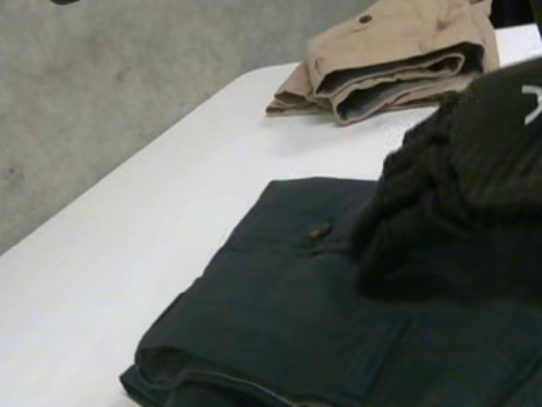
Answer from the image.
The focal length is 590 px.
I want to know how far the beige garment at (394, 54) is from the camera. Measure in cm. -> About 61.7 cm.
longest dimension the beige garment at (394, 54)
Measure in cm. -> around 24.6 cm
